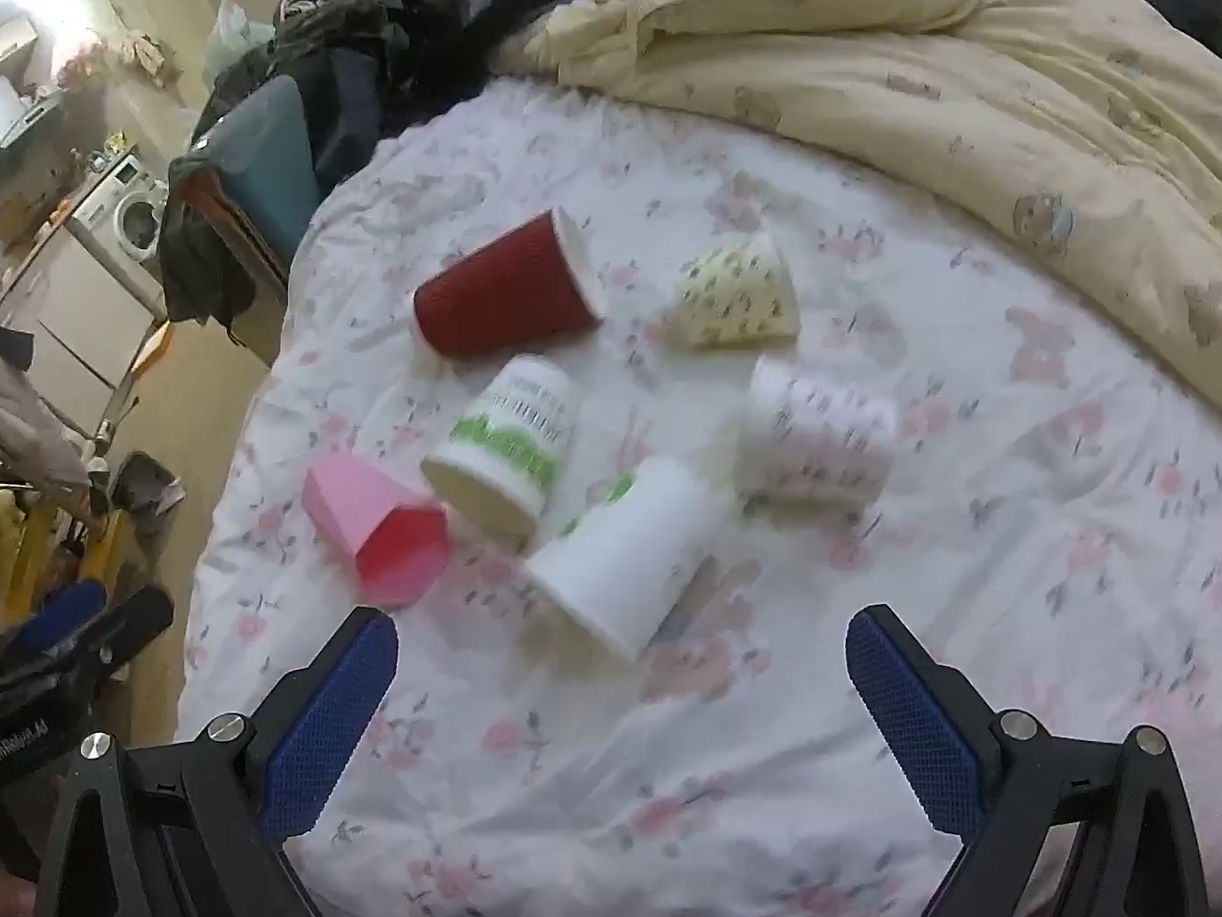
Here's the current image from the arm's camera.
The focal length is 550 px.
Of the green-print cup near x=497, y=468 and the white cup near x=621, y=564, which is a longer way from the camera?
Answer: The green-print cup
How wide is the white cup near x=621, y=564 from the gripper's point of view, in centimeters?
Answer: About 5.5 centimetres
